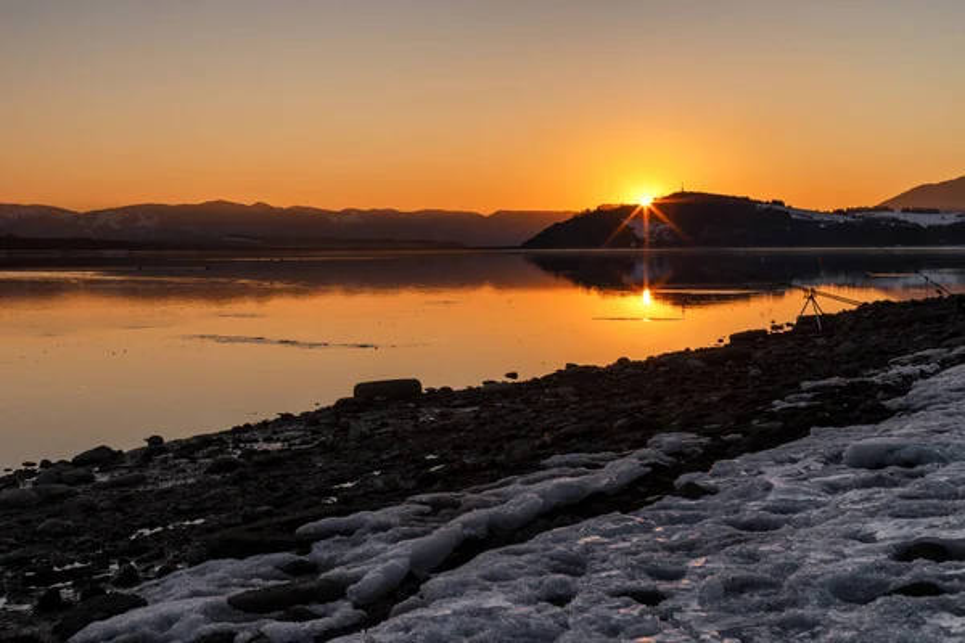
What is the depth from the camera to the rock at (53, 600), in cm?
917.2
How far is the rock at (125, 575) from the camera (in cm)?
1005.1
